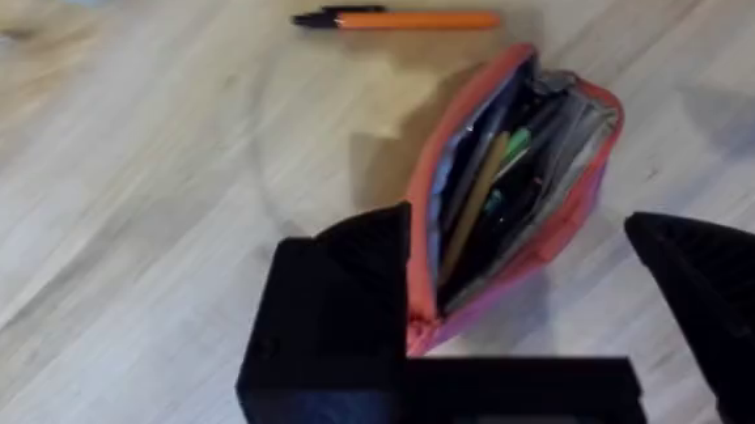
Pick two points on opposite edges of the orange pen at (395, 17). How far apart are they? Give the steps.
True size: about 13.2 cm
Opposite edges: (293, 17), (499, 17)
Size in pixels = 499 - 293 = 206 px
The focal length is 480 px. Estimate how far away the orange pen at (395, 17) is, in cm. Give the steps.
Distance = focal length * true size / size in pixels = 480 * 13.2 / 206 = 30.8 cm
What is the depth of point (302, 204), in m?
0.341
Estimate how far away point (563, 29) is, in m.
0.315
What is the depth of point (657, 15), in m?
0.314
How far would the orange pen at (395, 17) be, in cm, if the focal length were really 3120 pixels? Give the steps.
Distance = focal length * true size / size in pixels = 3120 * 13.2 / 206 = 199.9 cm
